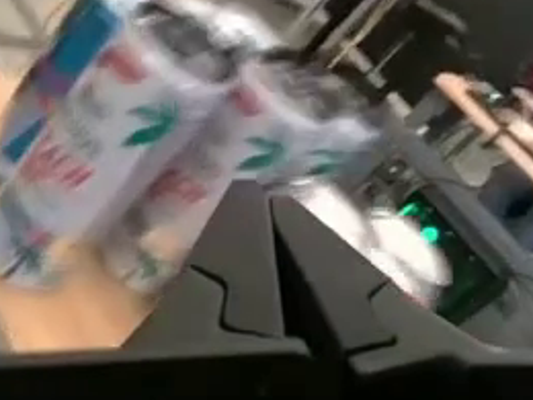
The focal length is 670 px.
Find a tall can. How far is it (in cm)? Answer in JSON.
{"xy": [154, 85], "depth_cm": 28.4}
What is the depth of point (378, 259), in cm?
34.7
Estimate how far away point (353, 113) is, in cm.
38.6
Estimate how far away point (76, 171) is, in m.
0.302
